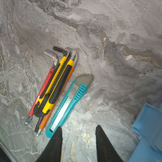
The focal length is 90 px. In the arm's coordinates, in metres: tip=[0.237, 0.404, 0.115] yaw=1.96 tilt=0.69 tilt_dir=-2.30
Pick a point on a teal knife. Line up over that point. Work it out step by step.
Teal knife: pixel (67, 103)
Where the gripper would land: (93, 112)
Gap right in the image ≈ -0.055 m
Gap up in the image ≈ 0.016 m
Image right, in the arm's axes = (cos(yaw), sin(yaw)) = (cos(1.96), sin(1.96)) = (-0.379, 0.925)
Image up, in the arm's axes = (-sin(yaw), cos(yaw)) = (-0.925, -0.379)
Move = gap right * image right + gap up * image up = -0.055 * (-0.379, 0.925) + 0.016 * (-0.925, -0.379) = (0.006, -0.057) m
Target = tip + move = (0.237, 0.404) + (0.006, -0.057) = (0.243, 0.347) m
Length of the move = sqrt(0.006^2 + (-0.057)^2) = 0.057 m
Already lined up (within 0.02 m)? 0.057 >= 0.02, so no
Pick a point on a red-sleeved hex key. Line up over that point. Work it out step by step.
Red-sleeved hex key: pixel (46, 82)
Where the gripper would land: (93, 112)
Gap right in the image ≈ -0.112 m
Gap up in the image ≈ 0.062 m
Image right, in the arm's axes = (cos(yaw), sin(yaw)) = (cos(1.96), sin(1.96)) = (-0.379, 0.925)
Image up, in the arm's axes = (-sin(yaw), cos(yaw)) = (-0.925, -0.379)
Move = gap right * image right + gap up * image up = -0.112 * (-0.379, 0.925) + 0.062 * (-0.925, -0.379) = (-0.015, -0.127) m
Target = tip + move = (0.237, 0.404) + (-0.015, -0.127) = (0.222, 0.277) m
Length of the move = sqrt((-0.015)^2 + (-0.127)^2) = 0.128 m
Already lined up (within 0.02 m)? 0.128 >= 0.02, so no
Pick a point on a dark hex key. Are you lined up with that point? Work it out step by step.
Dark hex key: pixel (60, 50)
Where the gripper would land: (93, 112)
Gap right in the image ≈ -0.072 m
Gap up in the image ≈ 0.135 m
Image right, in the arm's axes = (cos(yaw), sin(yaw)) = (cos(1.96), sin(1.96)) = (-0.379, 0.925)
Image up, in the arm's axes = (-sin(yaw), cos(yaw)) = (-0.925, -0.379)
Move = gap right * image right + gap up * image up = -0.072 * (-0.379, 0.925) + 0.135 * (-0.925, -0.379) = (-0.098, -0.118) m
Target = tip + move = (0.237, 0.404) + (-0.098, -0.118) = (0.139, 0.286) m
Length of the move = sqrt((-0.098)^2 + (-0.118)^2) = 0.153 m
Lined up (within 0.02 m)? 0.153 >= 0.02, so no
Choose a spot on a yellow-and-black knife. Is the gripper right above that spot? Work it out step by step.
Yellow-and-black knife: pixel (54, 86)
Where the gripper would land: (93, 112)
Gap right in the image ≈ -0.077 m
Gap up in the image ≈ 0.050 m
Image right, in the arm's axes = (cos(yaw), sin(yaw)) = (cos(1.96), sin(1.96)) = (-0.379, 0.925)
Image up, in the arm's axes = (-sin(yaw), cos(yaw)) = (-0.925, -0.379)
Move = gap right * image right + gap up * image up = -0.077 * (-0.379, 0.925) + 0.050 * (-0.925, -0.379) = (-0.017, -0.090) m
Target = tip + move = (0.237, 0.404) + (-0.017, -0.090) = (0.220, 0.314) m
Length of the move = sqrt((-0.017)^2 + (-0.090)^2) = 0.092 m
Lined up (within 0.02 m)? 0.092 >= 0.02, so no
